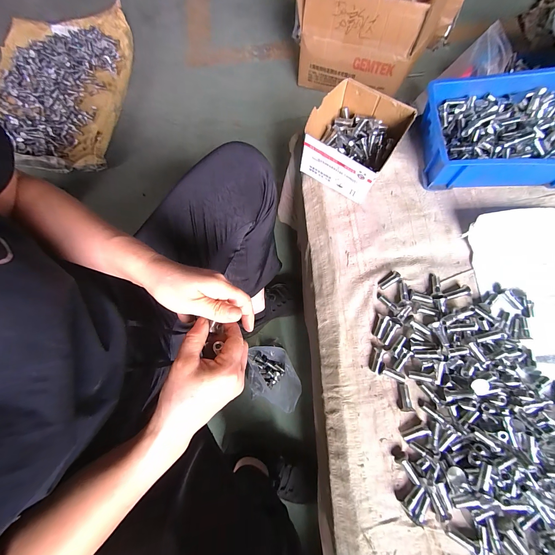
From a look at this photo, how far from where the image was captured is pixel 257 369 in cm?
64.0

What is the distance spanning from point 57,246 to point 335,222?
0.384 m

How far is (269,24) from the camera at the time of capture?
1142 millimetres

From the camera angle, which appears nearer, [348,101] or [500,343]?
[500,343]

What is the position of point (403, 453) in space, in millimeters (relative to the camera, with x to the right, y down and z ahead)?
(169, 237, 343)

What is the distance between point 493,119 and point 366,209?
25.8 centimetres

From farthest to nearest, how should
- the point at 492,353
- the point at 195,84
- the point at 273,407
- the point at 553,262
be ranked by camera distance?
1. the point at 195,84
2. the point at 273,407
3. the point at 553,262
4. the point at 492,353

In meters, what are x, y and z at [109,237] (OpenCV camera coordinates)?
(-0.176, -0.042, 0.267)

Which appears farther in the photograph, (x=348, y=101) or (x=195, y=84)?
(x=195, y=84)

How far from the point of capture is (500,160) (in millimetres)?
386

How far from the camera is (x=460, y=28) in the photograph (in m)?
1.066

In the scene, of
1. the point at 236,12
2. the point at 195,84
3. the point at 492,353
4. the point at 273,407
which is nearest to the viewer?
the point at 492,353

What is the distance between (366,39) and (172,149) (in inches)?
27.74

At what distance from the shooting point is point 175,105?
3.123ft

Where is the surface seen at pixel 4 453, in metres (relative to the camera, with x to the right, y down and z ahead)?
(-0.170, 0.110, 0.160)

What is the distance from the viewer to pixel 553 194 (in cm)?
45.7

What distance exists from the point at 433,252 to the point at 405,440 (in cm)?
29.2

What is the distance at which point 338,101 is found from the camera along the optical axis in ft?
1.486

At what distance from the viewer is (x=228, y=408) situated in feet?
2.132

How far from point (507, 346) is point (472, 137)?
337 mm

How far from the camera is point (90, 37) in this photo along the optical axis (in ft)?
3.456

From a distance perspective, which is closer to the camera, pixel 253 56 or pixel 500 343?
pixel 500 343

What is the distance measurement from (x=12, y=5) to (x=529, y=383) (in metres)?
2.315
